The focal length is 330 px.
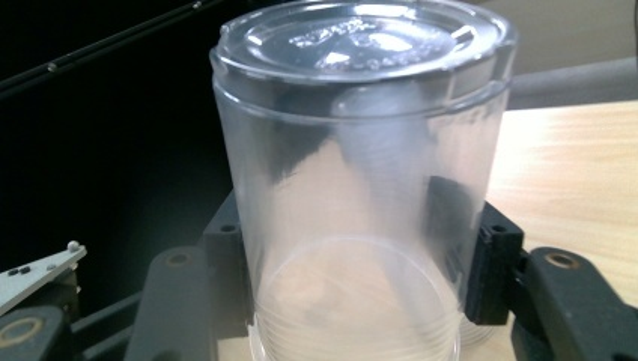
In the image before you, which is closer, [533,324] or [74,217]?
[533,324]

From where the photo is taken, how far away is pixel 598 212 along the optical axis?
269 millimetres

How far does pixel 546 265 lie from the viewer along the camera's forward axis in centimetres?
6.7

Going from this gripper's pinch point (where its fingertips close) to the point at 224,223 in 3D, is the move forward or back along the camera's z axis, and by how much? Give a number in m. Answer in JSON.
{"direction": "back", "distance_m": 0.037}

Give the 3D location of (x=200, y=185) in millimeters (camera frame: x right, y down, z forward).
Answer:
(-459, 22, 1277)

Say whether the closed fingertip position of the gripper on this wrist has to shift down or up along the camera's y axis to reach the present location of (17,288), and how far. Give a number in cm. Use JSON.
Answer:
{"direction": "down", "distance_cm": 5.3}

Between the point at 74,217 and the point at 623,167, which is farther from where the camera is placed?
the point at 74,217

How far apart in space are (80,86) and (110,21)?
0.771ft

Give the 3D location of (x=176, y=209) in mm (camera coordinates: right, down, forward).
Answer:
(-531, 112, 1224)

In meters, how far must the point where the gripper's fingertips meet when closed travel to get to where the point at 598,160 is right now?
0.331

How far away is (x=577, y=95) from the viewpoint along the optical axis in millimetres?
1326

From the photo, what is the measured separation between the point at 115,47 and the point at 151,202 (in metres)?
0.528

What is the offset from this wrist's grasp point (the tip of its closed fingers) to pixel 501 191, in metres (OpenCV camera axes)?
(0.180, 0.006, 0.223)

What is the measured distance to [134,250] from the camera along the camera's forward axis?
1.144 m

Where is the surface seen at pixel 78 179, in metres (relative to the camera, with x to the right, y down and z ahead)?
(-0.759, -0.001, 1.029)

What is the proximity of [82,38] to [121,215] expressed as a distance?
574 mm

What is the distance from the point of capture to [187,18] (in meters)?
1.195

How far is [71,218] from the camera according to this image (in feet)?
3.360

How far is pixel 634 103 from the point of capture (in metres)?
0.356

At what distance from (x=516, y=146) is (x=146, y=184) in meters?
1.144

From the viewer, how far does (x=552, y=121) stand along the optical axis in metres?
0.392

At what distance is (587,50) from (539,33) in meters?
0.176

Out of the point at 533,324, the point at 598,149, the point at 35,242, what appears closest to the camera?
the point at 533,324

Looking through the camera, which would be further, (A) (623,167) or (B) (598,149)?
(B) (598,149)

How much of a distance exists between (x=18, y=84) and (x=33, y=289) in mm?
1048

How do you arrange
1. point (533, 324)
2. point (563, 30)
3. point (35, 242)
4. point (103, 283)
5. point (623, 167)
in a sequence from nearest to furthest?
1. point (533, 324)
2. point (623, 167)
3. point (35, 242)
4. point (103, 283)
5. point (563, 30)

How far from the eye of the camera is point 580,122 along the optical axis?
36.9cm
